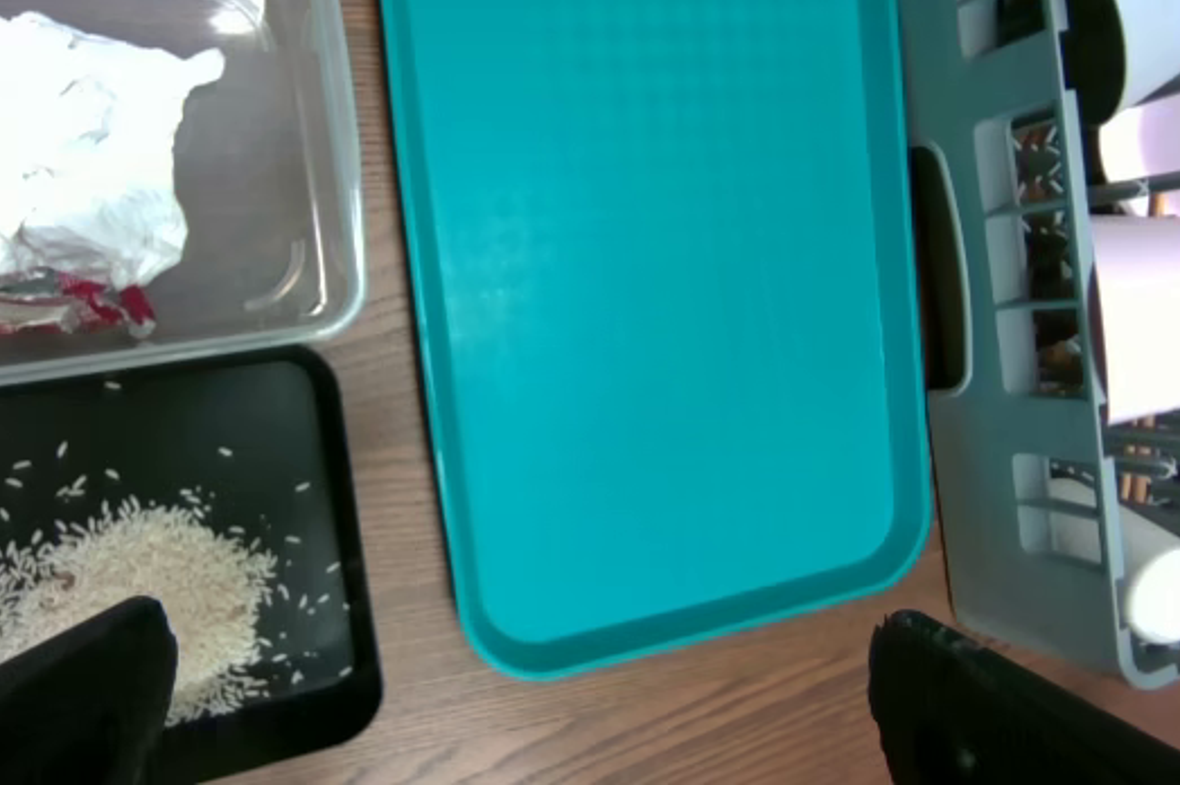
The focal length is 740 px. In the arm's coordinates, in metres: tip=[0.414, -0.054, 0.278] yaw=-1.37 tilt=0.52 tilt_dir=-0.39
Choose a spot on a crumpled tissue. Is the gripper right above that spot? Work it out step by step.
Crumpled tissue: at (5, 140)
Where the gripper would land: (352, 430)
Error right in the picture ≈ -0.136 m
Error up in the picture ≈ 0.120 m
Picture right, in the arm's axes = (cos(yaw), sin(yaw)) = (cos(-1.37), sin(-1.37)) = (0.199, -0.980)
Picture up, in the arm's axes = (-sin(yaw), cos(yaw)) = (0.980, 0.199)
Move = error right × picture right + error up × picture up = -0.136 × (0.199, -0.980) + 0.120 × (0.980, 0.199) = (0.091, 0.157) m
Target = tip + move = (0.414, -0.054) + (0.091, 0.157) = (0.505, 0.103) m
Distance to move = √(0.091² + 0.157²) = 0.181 m
Lined up (within 0.02 m)? 0.181 ≥ 0.02, so no
